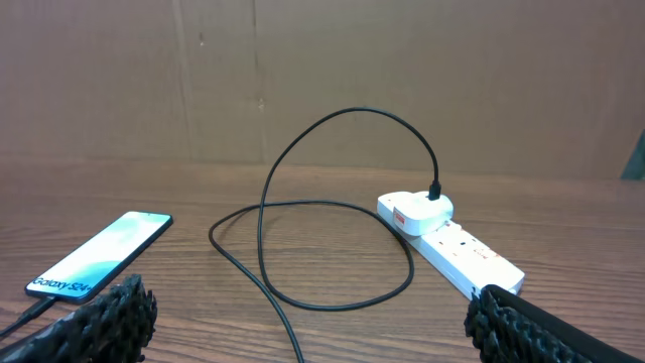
What's the depth of the phone at (77, 277) in this frame? (Unit: mm)
350 millimetres.
What lateral offset separates the phone at (77, 277) from the gripper's fingertips? (Unit: mm)
Left by 263 millimetres.
